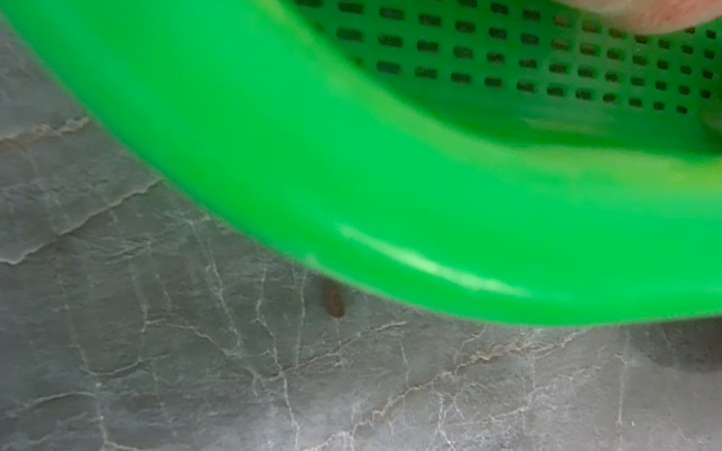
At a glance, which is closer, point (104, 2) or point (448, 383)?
point (104, 2)

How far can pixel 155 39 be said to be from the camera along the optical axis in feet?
0.119

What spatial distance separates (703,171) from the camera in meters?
0.063

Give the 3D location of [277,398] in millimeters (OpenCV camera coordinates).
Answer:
(-22, 44, 135)

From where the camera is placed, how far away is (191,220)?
126 millimetres

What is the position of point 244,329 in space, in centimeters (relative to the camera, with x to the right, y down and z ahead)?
(-3.0, 2.6, 13.1)

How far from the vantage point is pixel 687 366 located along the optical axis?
0.201 meters

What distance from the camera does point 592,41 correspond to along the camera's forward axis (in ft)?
0.565

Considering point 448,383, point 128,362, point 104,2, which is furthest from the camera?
point 448,383

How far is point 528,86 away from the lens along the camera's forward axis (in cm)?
16.5

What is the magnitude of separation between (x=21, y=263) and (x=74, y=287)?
0.038 feet

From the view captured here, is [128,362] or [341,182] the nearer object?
[341,182]

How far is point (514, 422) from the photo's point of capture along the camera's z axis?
16.8 cm

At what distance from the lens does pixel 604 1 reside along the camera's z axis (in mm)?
128

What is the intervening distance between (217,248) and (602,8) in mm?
110

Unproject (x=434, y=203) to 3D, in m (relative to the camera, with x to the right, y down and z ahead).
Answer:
(0.006, -0.002, 0.044)

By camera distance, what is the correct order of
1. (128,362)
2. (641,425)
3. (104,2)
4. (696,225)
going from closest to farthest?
(104,2) < (696,225) < (128,362) < (641,425)

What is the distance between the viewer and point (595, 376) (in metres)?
0.182

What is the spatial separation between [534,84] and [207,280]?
0.367 ft

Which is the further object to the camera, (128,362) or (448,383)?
(448,383)

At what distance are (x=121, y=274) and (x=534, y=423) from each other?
136mm

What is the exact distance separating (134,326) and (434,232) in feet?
0.329

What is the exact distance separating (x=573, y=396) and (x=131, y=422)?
0.142m
